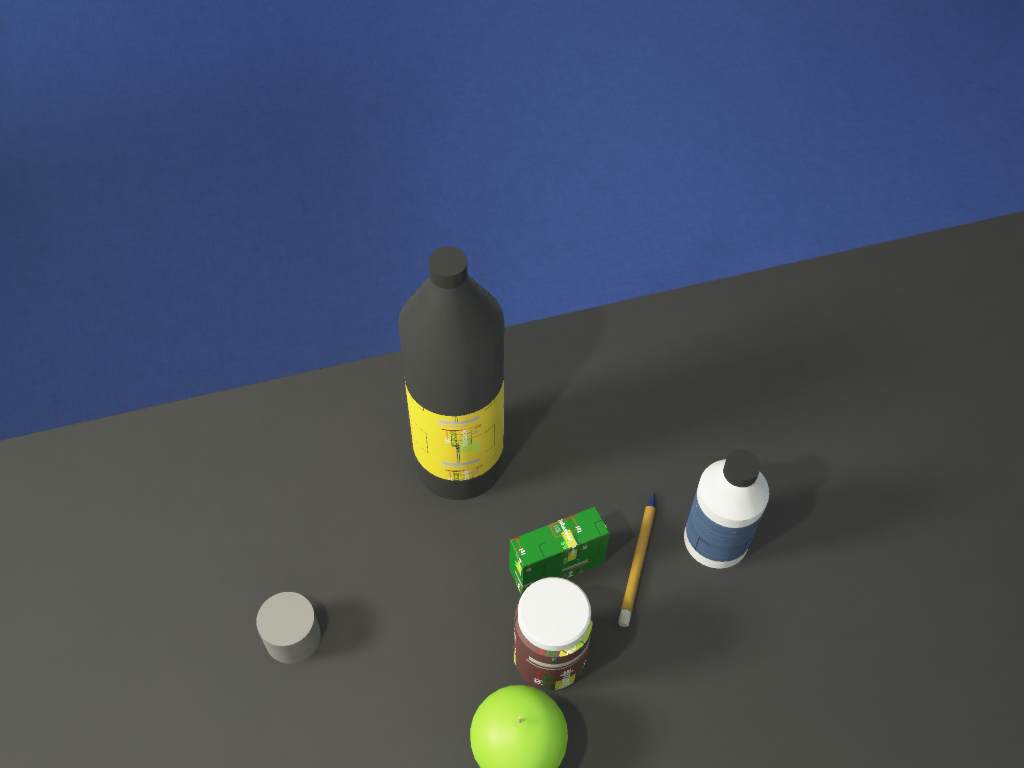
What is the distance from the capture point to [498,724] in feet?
3.015

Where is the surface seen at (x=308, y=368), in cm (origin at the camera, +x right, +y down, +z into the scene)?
(-37.0, -2.8, 207.0)

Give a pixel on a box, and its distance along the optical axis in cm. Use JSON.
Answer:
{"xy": [559, 549], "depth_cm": 101.3}

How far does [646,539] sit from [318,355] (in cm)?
113.2

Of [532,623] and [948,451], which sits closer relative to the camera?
[532,623]

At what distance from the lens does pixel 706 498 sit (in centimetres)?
100.0

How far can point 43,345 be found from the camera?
209.3 centimetres

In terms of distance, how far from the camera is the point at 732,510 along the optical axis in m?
0.989

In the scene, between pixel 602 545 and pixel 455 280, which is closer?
pixel 455 280

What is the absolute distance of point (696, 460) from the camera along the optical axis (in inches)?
44.89

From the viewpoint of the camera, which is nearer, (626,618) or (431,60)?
(626,618)

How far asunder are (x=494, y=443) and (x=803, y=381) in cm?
35.5

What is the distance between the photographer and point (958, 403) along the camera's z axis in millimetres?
1181

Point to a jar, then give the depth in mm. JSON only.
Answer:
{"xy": [552, 633], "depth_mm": 924}

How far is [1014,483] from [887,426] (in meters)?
0.132

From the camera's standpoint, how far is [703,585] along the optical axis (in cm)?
106.6

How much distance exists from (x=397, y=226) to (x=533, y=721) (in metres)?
1.484

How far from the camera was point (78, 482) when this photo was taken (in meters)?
1.120

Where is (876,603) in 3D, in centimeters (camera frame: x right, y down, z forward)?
(33.9, 20.4, 105.7)
